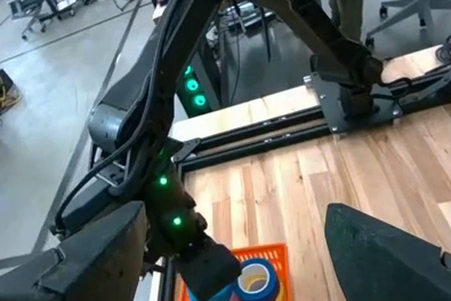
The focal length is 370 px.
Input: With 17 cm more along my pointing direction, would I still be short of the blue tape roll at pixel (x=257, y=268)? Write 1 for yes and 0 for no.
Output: 1
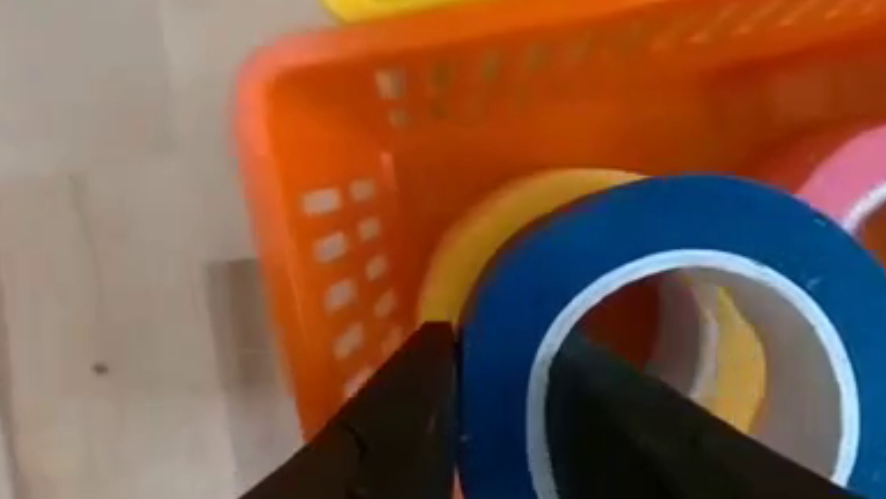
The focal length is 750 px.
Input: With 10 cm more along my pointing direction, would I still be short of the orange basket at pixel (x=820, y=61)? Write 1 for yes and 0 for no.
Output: 0
